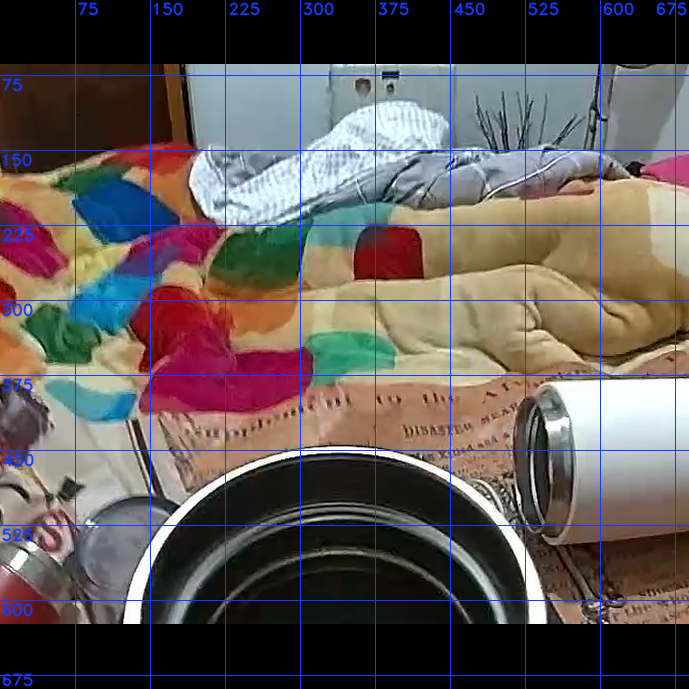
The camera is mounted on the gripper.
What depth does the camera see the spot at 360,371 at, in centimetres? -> 55
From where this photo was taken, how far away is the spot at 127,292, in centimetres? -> 72
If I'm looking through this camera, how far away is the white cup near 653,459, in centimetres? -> 26
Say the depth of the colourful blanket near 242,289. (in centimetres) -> 72
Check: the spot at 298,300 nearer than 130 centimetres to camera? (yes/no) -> Yes.
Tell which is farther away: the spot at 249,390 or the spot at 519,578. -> spot at 249,390
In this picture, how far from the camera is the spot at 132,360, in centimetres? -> 64
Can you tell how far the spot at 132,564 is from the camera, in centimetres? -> 21
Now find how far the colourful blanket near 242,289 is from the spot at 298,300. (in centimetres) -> 8
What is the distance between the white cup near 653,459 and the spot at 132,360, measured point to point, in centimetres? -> 54
